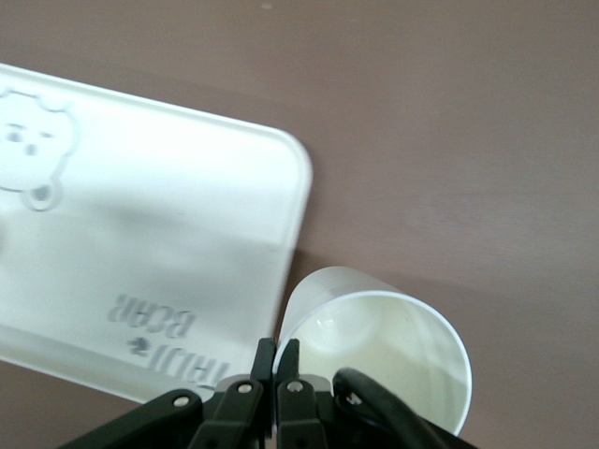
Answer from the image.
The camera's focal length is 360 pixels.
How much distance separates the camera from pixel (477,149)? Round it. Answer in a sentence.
Seen from the camera, pixel (477,149) lies at a depth of 25 cm.
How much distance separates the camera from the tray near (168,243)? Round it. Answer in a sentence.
Seen from the camera, the tray near (168,243) lies at a depth of 27 cm.
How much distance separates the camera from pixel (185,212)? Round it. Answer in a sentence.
Seen from the camera, pixel (185,212) lies at a depth of 27 cm.
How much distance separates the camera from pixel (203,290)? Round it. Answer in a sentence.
Seen from the camera, pixel (203,290) lies at a depth of 27 cm.
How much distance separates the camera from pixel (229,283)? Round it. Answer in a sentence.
Seen from the camera, pixel (229,283) lies at a depth of 27 cm.
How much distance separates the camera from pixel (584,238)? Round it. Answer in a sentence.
Seen from the camera, pixel (584,238) lies at a depth of 25 cm.
